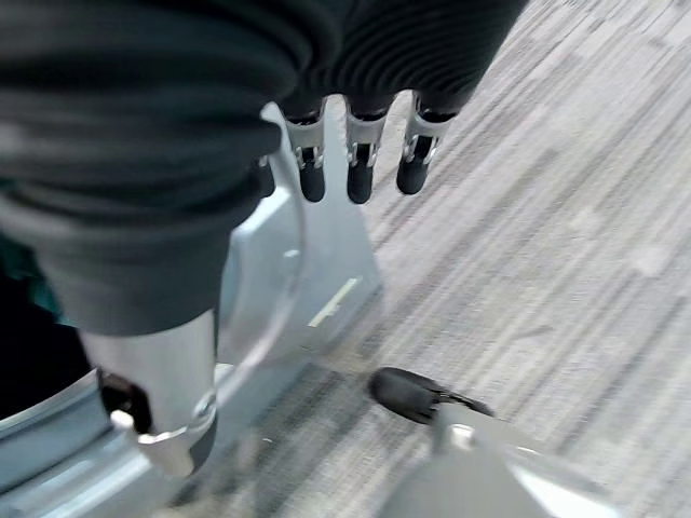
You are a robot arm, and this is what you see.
camera-to-pixel (649, 93) distance: 61 centimetres
pixel (400, 204) vs pixel (146, 384) depth delta: 55 centimetres
pixel (573, 344) depth value: 50 centimetres
distance from camera to pixel (606, 96): 62 centimetres
pixel (353, 358) depth estimate: 56 centimetres
range to pixel (165, 277): 7 centimetres
